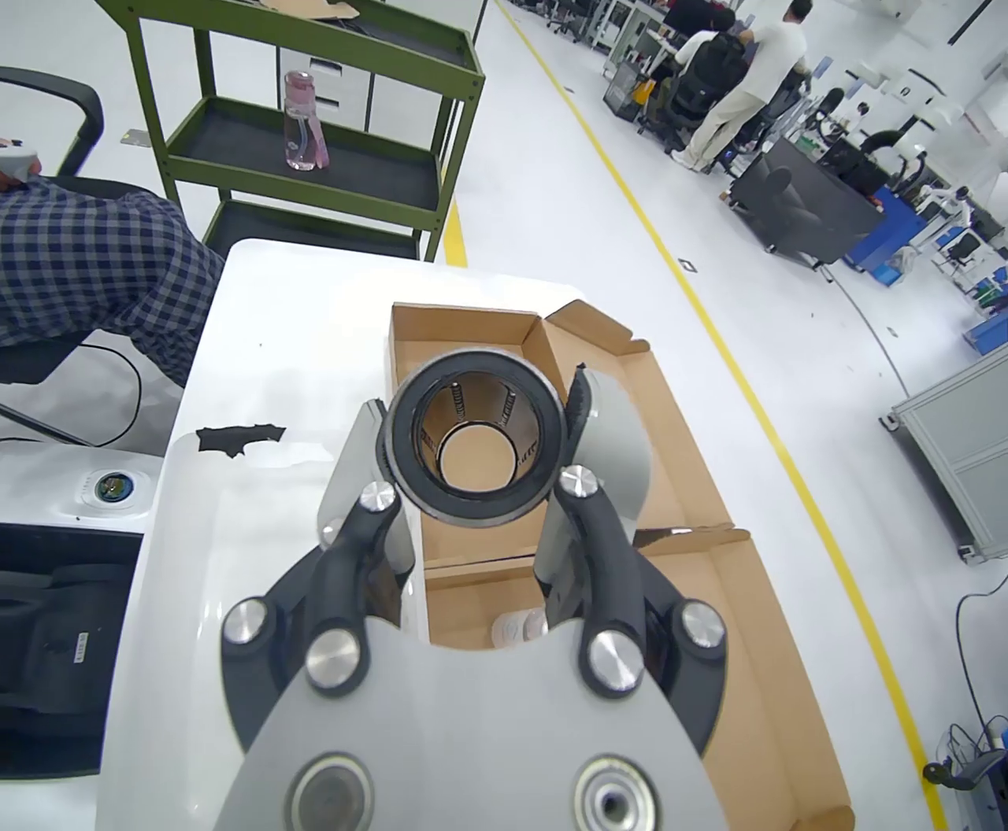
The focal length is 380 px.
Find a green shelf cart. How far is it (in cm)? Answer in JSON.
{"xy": [378, 170], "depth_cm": 103.9}
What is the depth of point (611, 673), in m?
0.054
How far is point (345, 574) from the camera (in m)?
0.071
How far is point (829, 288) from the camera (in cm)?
267.0
